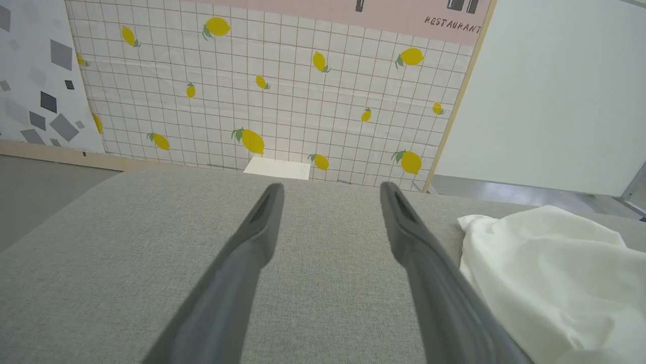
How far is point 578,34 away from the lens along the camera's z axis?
33.86 inches

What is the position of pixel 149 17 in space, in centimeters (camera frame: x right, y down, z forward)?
(-51.5, -46.9, 72.9)

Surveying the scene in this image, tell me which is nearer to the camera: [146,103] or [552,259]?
[552,259]

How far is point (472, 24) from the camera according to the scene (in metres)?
0.726

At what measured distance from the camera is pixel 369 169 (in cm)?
96.5

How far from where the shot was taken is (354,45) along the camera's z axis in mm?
762

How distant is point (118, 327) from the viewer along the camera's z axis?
18.8 cm

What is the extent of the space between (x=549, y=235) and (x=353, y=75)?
0.684 m

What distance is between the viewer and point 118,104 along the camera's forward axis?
86.3 cm

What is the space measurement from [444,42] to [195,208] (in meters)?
0.821

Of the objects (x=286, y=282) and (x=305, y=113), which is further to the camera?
(x=305, y=113)

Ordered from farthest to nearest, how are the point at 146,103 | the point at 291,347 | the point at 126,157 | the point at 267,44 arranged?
the point at 126,157
the point at 146,103
the point at 267,44
the point at 291,347

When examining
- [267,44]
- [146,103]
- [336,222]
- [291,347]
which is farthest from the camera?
[146,103]

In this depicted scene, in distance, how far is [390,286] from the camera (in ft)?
0.811

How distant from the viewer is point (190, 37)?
0.757 m

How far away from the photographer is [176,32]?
0.750 metres

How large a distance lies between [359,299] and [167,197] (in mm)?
286

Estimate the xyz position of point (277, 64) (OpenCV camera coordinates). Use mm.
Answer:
(-137, -347, 792)

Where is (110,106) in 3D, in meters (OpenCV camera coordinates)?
(-0.749, -0.239, 0.867)

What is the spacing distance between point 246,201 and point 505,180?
4.229 ft

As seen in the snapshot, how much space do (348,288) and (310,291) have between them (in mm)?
37

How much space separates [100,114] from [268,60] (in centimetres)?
65.8

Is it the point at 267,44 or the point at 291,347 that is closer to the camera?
the point at 291,347
